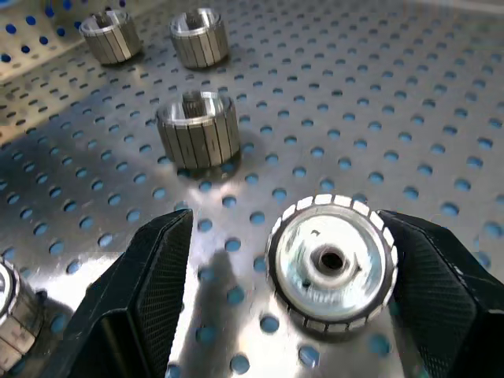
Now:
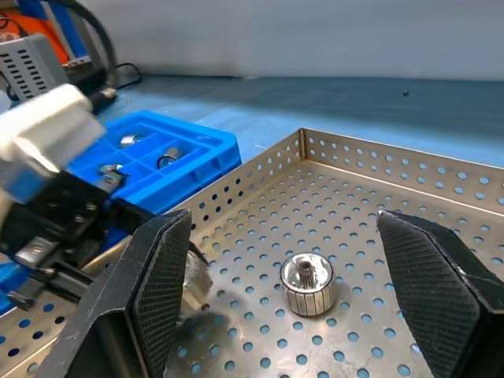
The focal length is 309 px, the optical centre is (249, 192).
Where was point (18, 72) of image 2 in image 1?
out of view
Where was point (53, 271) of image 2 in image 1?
out of view
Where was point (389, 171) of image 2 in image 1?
out of view
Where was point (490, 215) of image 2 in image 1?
out of view
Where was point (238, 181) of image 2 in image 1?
out of view
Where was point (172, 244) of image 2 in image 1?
on the gripper
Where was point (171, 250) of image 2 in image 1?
on the gripper
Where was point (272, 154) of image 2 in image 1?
out of view
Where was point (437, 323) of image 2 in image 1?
on the gripper
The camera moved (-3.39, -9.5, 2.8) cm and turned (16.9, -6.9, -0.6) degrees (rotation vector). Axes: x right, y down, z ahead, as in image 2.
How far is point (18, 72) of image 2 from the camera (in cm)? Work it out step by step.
Match in image 1: out of view, so can't triangulate
Depth by eye ≈ 58.6 cm
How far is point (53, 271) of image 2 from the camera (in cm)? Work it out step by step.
Match in image 1: out of view, so can't triangulate
Depth by eye ≈ 15.0 cm
